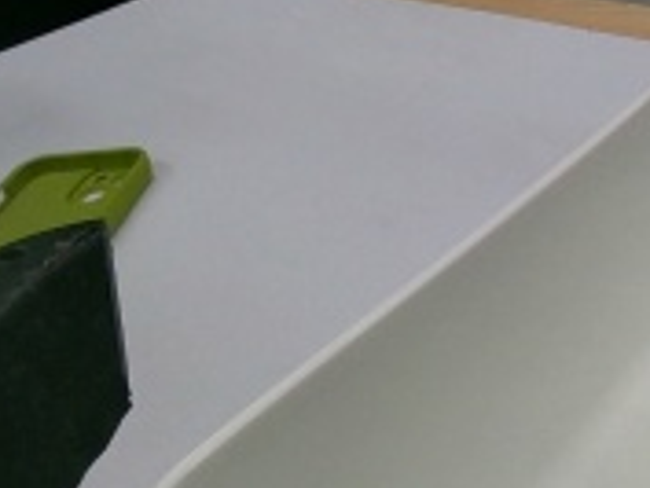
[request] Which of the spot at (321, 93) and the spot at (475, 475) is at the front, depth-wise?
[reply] spot at (475, 475)
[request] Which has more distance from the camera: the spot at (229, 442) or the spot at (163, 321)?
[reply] spot at (163, 321)
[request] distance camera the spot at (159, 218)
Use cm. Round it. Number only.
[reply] 40
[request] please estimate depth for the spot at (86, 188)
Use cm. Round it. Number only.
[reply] 43
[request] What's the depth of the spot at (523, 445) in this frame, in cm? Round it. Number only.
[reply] 21
